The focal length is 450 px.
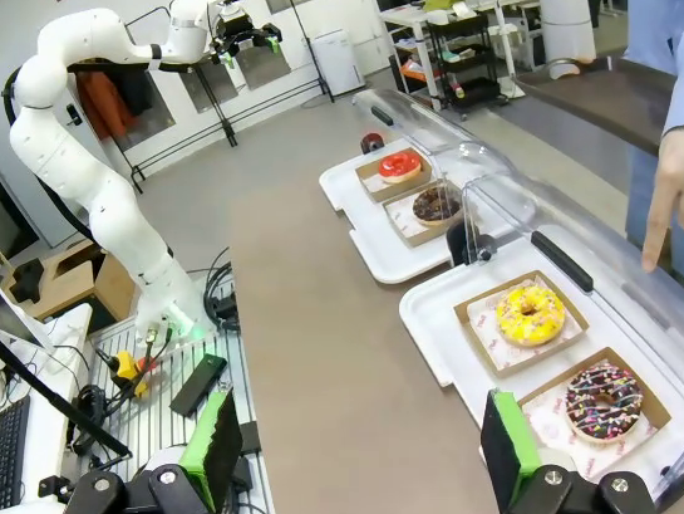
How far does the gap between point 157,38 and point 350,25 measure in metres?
1.866

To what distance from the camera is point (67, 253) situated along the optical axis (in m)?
2.874

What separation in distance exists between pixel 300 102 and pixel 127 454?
4.181 metres

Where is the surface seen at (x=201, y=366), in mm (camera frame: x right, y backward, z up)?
(-306, -934, -235)

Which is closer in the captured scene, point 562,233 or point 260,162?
point 562,233

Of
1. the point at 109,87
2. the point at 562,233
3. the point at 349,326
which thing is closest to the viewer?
the point at 562,233

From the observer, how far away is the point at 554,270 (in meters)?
0.638

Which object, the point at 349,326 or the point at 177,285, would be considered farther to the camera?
the point at 177,285

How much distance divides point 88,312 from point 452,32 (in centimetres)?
284.7

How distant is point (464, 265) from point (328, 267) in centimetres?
26.6

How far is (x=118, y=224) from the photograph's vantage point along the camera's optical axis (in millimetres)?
835

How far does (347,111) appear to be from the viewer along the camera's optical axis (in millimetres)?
3831

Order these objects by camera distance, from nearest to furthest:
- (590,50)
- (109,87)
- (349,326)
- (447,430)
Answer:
(447,430) < (349,326) < (590,50) < (109,87)

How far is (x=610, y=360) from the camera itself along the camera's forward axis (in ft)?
1.564

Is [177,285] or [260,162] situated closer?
[177,285]

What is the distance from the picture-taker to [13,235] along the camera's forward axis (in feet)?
13.870

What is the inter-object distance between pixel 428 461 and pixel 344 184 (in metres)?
0.664

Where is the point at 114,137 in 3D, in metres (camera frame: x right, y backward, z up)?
(-2.139, -3.830, 1.148)

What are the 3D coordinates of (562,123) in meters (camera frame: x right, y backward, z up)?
(1.475, -2.711, 0.905)

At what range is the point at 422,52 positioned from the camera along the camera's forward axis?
307.4 cm

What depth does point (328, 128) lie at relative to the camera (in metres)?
3.655

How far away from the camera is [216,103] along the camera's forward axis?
4.143 metres

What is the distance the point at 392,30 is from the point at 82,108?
9.424ft
